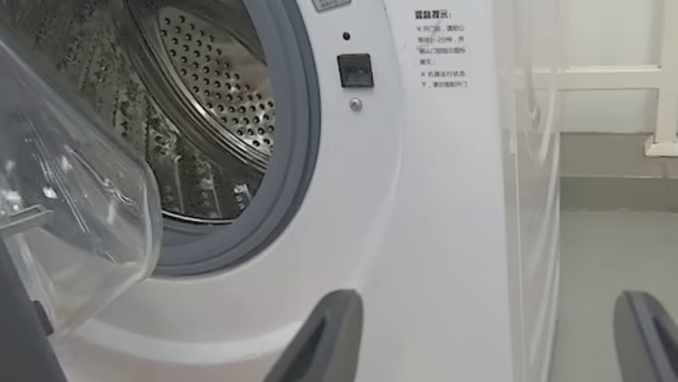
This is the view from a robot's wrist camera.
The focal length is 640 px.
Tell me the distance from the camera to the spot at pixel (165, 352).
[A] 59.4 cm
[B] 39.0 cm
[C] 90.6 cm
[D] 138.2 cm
A
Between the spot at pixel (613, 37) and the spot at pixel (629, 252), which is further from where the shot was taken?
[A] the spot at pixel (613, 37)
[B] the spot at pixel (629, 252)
A
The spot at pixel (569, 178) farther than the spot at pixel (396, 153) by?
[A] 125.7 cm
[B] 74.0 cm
B
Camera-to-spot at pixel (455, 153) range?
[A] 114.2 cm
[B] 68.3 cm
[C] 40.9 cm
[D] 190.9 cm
C
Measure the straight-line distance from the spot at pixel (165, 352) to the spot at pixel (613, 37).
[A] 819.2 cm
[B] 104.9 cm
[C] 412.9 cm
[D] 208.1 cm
B
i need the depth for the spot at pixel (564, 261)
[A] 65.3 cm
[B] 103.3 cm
B
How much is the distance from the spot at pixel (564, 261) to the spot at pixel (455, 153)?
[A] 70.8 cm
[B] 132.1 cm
A
